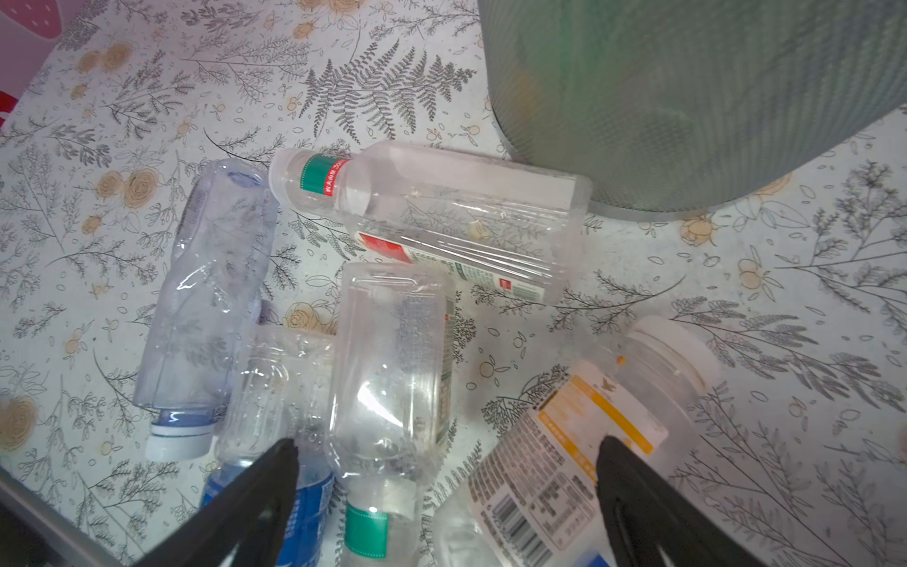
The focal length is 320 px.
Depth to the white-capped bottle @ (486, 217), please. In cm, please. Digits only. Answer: 17.2
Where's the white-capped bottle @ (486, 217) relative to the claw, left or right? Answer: right
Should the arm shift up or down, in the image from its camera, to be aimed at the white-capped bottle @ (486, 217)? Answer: up
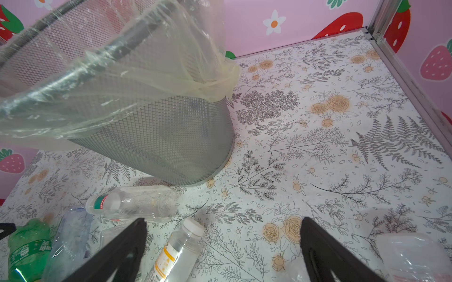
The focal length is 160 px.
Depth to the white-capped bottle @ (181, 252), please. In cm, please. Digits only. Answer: 25.1
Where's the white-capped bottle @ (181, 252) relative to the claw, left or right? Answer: left
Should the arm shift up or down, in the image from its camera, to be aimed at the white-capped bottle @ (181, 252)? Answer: down
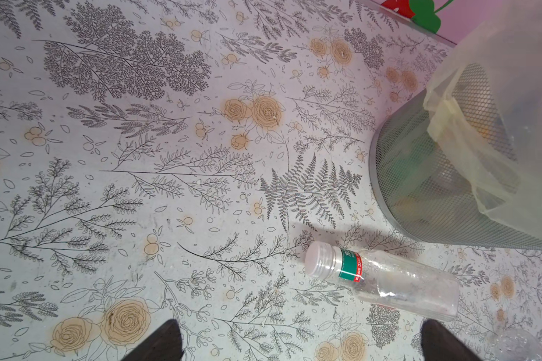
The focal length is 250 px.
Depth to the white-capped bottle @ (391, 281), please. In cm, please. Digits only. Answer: 28.1
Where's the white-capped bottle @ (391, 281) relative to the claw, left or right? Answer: right
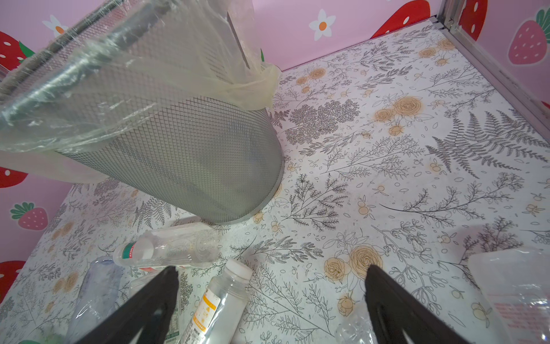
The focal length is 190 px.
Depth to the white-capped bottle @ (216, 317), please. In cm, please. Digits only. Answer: 24.0
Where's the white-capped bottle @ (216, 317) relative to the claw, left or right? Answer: left
